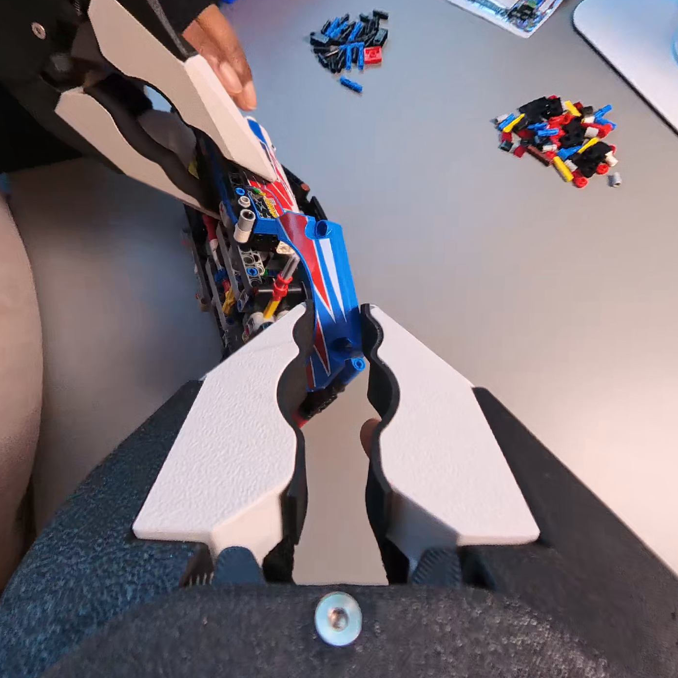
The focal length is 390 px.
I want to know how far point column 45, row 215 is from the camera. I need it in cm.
35.6
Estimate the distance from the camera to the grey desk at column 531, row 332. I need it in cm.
27.3
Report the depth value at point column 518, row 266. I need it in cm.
29.0
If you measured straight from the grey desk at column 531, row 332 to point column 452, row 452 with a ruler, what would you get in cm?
22.8
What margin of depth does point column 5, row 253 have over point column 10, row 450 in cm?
4.8
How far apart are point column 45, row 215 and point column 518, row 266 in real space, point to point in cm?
40.6
